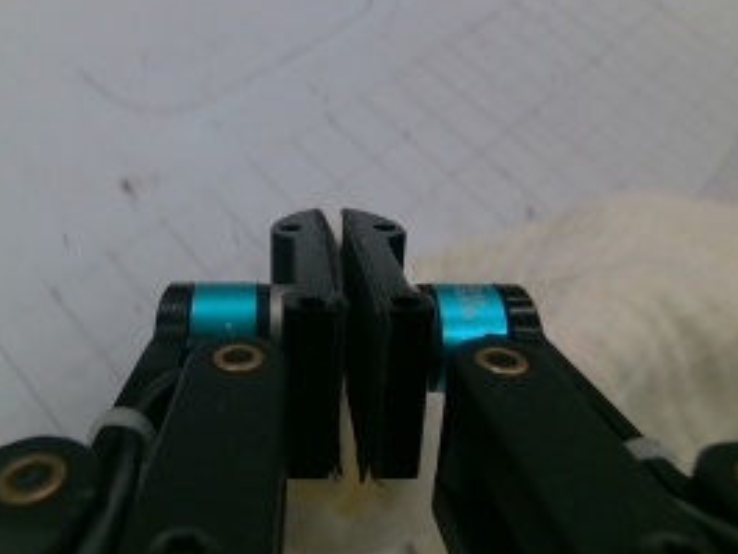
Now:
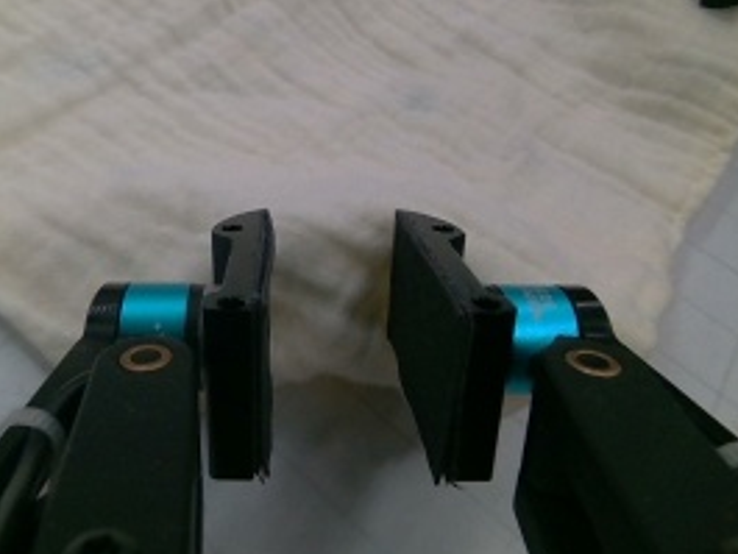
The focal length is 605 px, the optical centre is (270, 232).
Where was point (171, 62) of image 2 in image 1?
hidden
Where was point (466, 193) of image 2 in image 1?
hidden
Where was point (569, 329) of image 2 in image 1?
on the gripper
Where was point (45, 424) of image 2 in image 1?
on the gripper
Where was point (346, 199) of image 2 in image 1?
hidden
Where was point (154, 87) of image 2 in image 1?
hidden
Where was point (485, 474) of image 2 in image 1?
on the gripper
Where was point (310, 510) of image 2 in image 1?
out of view
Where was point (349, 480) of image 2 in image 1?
out of view
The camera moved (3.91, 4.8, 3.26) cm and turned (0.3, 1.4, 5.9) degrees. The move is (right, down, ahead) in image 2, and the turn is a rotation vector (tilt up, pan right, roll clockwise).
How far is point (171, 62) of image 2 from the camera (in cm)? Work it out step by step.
In image 1: hidden, so can't triangulate
Estimated depth ≈ 16.9 cm
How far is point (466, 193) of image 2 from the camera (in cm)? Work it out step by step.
In image 1: hidden, so can't triangulate
Estimated depth ≈ 15.3 cm
